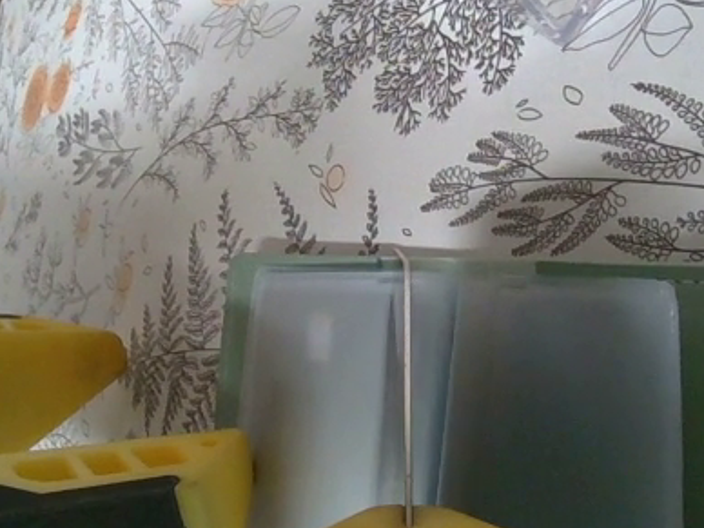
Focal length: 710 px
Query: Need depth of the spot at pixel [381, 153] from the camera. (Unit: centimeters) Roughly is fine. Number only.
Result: 18
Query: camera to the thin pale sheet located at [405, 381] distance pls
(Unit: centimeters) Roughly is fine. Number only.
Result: 13
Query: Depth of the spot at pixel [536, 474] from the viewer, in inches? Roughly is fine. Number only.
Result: 5
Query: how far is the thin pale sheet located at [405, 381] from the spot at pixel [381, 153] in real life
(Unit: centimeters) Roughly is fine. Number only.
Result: 7
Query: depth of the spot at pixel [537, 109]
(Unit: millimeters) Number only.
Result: 143
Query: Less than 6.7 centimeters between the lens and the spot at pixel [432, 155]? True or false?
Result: False
